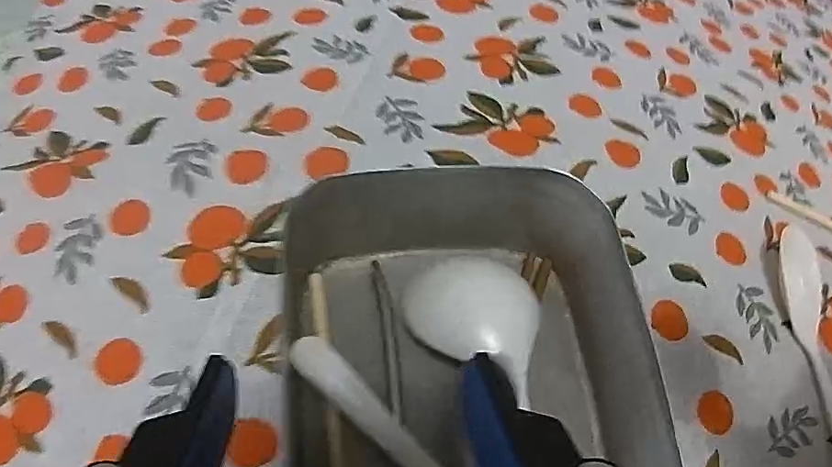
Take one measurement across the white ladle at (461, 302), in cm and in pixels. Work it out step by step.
Real size: about 5.5 cm
Edges: (418, 275), (532, 348)
Size in pixels = sqrt((532 - 418)^2 + (348 - 275)^2) = 135 px
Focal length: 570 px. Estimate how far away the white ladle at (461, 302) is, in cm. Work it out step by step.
Distance = focal length * real size / size in pixels = 570 * 5.5 / 135 = 23.2 cm
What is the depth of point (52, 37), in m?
0.35
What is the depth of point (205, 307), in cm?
23.4
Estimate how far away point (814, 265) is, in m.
0.23
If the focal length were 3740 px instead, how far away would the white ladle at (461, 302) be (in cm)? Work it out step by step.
Distance = focal length * real size / size in pixels = 3740 * 5.5 / 135 = 152.4 cm
